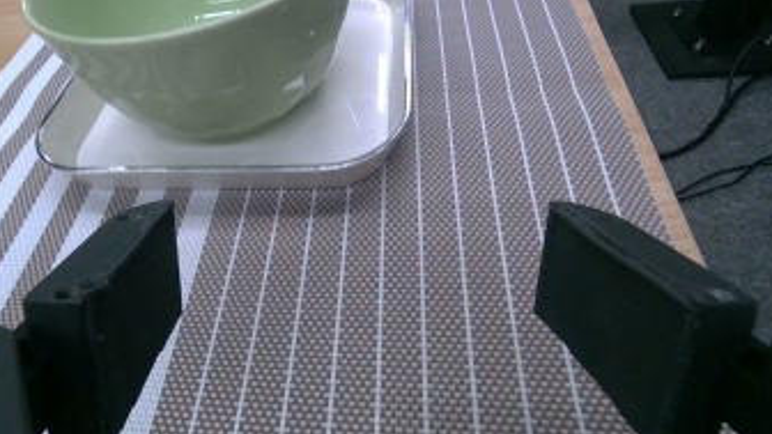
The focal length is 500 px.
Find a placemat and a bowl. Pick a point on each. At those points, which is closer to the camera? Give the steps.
Placemat: at (361, 357), depth ≈ 14.5 cm
Bowl: at (189, 12), depth ≈ 25.0 cm
Depths: 14.5 < 25.0
Answer: placemat
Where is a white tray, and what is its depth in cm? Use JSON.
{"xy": [325, 148], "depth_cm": 20.2}
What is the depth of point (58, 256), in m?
0.187
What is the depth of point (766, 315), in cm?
77.8
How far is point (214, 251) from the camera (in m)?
0.178
